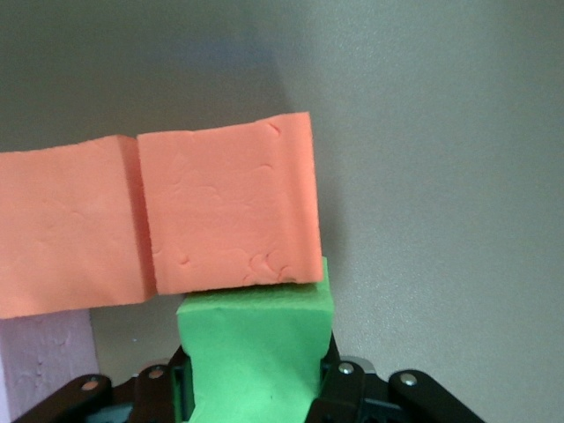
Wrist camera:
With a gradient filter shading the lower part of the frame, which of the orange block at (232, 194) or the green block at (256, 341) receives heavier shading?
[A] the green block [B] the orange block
A
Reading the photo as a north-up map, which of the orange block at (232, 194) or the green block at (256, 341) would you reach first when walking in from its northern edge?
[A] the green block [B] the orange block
B
